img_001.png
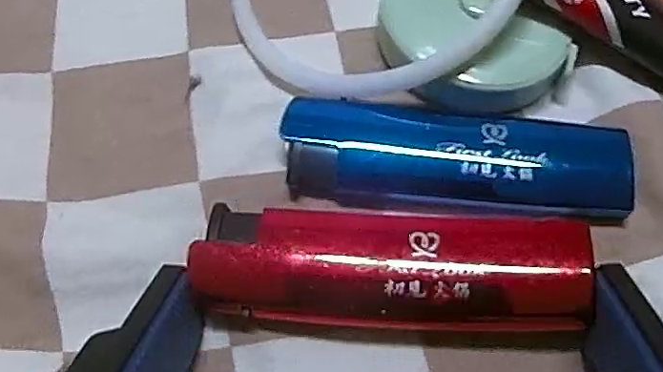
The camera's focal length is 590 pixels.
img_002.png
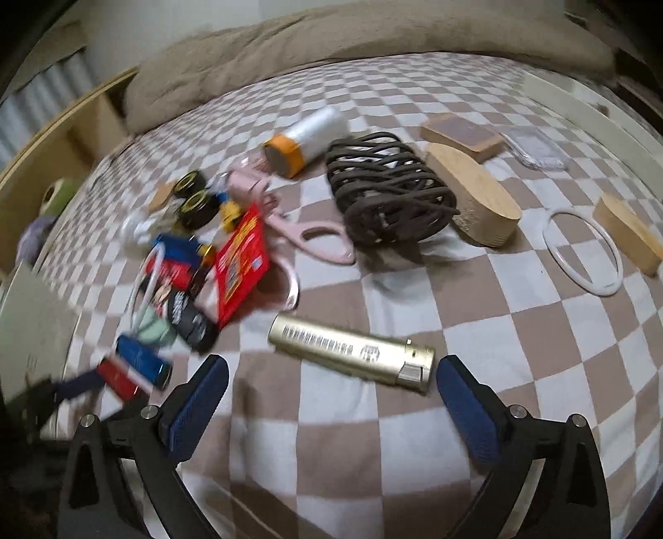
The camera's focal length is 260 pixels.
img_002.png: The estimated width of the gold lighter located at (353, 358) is 2.1 centimetres.
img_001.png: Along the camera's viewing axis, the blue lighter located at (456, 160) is 12.5 centimetres out.
